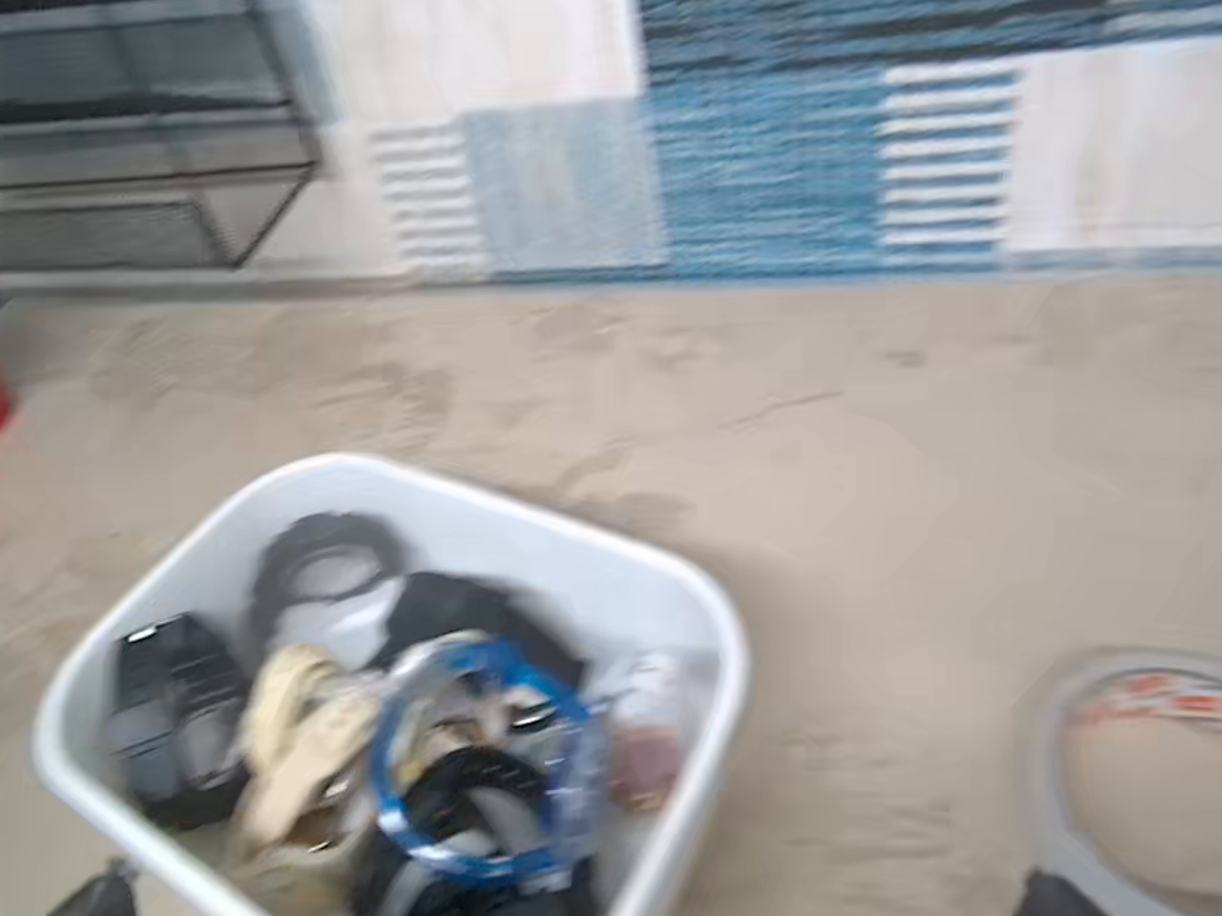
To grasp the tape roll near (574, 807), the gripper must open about 3 inches.
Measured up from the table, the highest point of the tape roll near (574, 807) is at 3 inches.
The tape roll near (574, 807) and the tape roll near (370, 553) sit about 7 inches from each other.
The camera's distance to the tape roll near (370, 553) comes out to 16 inches.
